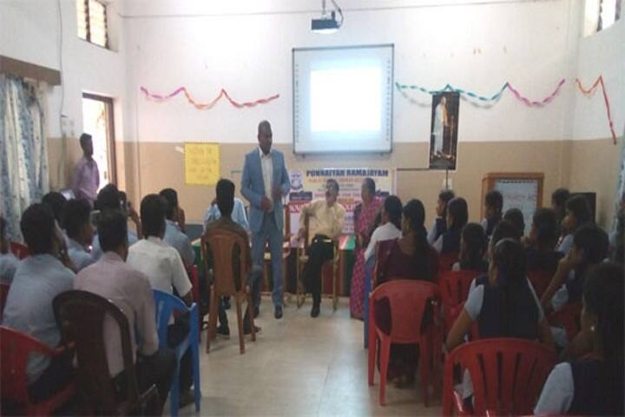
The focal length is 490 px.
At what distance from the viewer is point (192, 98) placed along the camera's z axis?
6.29m

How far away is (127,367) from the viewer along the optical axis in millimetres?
1882

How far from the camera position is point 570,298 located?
240 centimetres

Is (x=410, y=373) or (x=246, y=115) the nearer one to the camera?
(x=410, y=373)

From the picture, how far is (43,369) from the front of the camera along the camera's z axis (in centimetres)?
192

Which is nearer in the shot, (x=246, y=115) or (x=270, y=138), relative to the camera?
(x=270, y=138)

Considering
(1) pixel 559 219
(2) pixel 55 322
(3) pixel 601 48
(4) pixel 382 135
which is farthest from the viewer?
(4) pixel 382 135

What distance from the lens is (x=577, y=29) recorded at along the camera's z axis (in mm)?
5438

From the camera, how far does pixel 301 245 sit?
4.80 m

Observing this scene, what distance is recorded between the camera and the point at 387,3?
573 centimetres

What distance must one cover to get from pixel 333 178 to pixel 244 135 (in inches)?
50.5

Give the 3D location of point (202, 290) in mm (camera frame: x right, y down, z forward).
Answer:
(-859, 642, 3826)

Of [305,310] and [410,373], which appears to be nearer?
[410,373]

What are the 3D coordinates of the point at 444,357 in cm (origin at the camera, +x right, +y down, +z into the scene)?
(81, 92, 303)

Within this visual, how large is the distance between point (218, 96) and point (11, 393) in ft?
15.9

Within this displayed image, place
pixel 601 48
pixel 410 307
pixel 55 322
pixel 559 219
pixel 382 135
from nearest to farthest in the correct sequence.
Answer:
1. pixel 55 322
2. pixel 410 307
3. pixel 559 219
4. pixel 601 48
5. pixel 382 135

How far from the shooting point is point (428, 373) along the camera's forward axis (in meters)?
2.79

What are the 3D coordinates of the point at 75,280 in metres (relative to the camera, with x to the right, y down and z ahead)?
(-0.95, 0.29, 1.97)

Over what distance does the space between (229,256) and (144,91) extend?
12.7 feet

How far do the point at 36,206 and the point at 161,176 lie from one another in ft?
14.8

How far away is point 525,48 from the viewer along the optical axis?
18.2ft

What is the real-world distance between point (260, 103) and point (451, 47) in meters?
2.38

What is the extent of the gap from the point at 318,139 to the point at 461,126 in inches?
67.6
